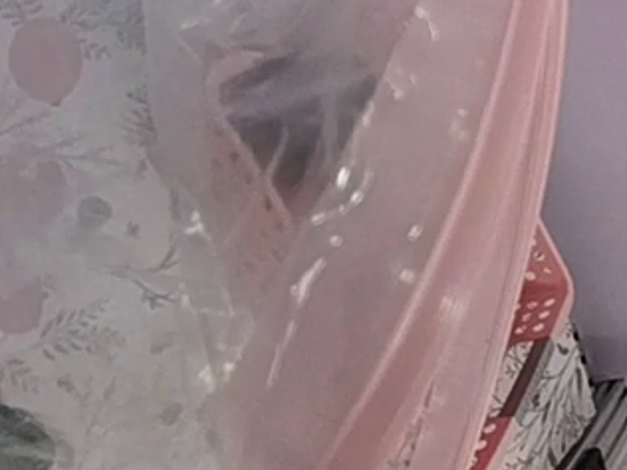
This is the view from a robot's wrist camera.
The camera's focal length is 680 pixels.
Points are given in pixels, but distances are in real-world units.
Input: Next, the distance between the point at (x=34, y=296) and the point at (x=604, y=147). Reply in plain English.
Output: ~56.7 cm
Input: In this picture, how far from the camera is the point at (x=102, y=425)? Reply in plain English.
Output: 32.9 cm from the camera.
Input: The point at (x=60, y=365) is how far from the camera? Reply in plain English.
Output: Estimated at 32.1 cm.
